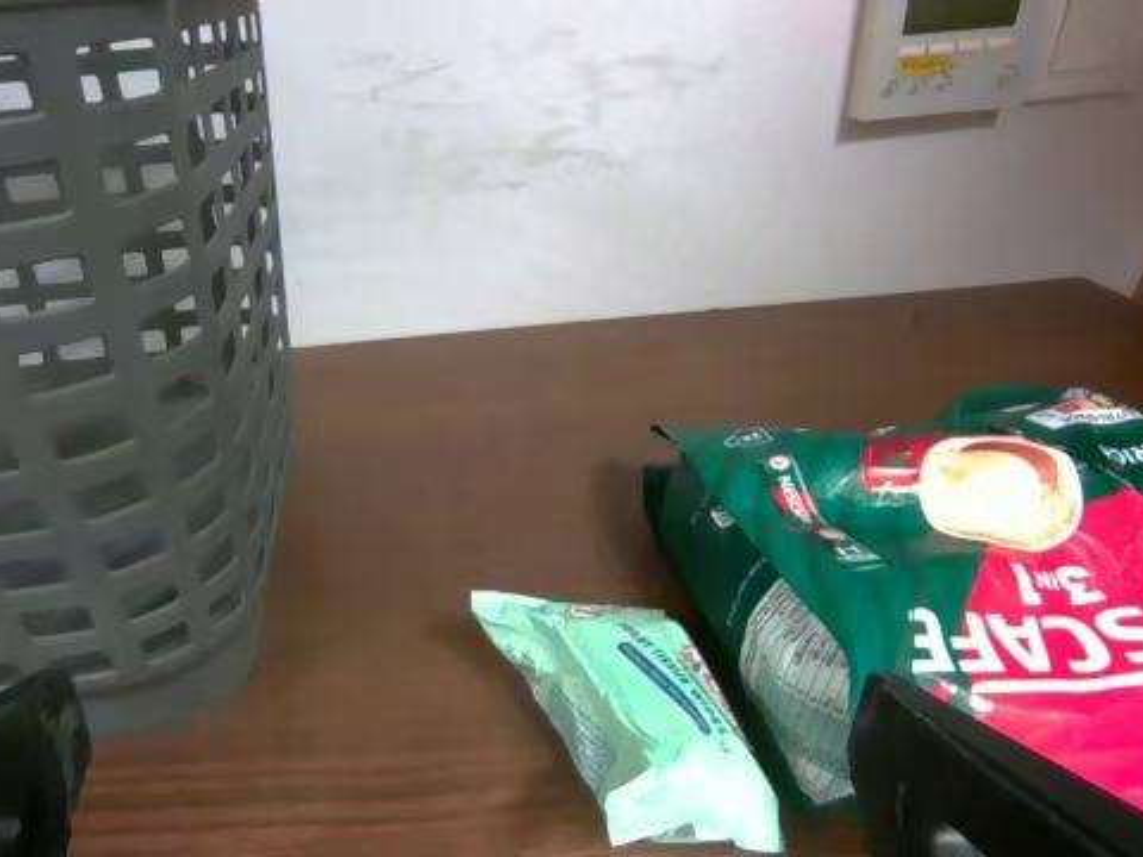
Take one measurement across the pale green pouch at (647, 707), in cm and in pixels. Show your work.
Physical size ≈ 5.5 cm
Edges: (569, 755), (708, 671)
Size in the image = sqrt((708 - 569)^2 + (755 - 671)^2) = 162 px
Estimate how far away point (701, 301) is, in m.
0.635
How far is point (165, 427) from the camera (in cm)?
24.9
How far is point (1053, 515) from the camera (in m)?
0.277
